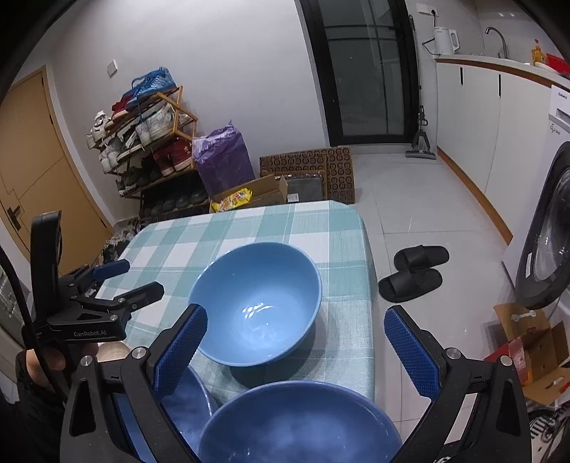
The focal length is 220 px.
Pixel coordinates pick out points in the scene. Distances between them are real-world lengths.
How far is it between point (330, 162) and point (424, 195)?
2.054 ft

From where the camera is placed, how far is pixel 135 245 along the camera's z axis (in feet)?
1.824

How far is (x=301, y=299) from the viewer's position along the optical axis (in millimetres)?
290

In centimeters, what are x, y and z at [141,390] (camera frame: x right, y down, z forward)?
(-5.0, 4.7, 4.6)

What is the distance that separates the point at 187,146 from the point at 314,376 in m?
1.116

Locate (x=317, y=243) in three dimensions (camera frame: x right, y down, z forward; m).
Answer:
(0.041, -0.005, 0.402)

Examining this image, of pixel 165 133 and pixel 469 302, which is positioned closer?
pixel 469 302

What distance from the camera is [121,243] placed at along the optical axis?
4.213 feet

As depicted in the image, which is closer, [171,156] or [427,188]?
[171,156]

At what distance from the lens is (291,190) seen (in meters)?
1.089

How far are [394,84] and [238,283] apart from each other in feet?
5.844

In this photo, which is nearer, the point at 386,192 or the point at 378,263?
the point at 378,263

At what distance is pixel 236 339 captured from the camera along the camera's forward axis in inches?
10.88

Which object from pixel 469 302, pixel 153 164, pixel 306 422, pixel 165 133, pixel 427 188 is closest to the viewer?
pixel 306 422

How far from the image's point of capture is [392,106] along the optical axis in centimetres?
134.5

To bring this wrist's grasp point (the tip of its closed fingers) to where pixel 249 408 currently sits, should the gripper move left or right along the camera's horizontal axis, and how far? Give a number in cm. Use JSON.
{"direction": "left", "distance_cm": 4.3}

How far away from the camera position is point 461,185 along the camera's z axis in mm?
1157

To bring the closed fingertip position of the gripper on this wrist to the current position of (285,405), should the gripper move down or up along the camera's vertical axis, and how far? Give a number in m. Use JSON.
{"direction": "down", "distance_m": 0.117}

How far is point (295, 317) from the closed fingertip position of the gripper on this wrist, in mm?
172

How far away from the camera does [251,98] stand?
90.1 centimetres

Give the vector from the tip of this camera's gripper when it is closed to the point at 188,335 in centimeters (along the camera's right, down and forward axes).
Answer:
(-5.1, 0.5, -4.2)

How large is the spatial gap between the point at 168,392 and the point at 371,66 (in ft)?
6.117

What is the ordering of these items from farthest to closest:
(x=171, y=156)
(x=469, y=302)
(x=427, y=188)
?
(x=427, y=188) > (x=171, y=156) > (x=469, y=302)

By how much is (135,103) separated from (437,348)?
122.6cm

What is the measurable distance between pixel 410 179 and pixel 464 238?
23.68 inches

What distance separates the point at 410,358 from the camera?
0.256 feet

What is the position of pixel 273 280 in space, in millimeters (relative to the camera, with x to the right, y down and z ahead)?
(-33, 51, 321)
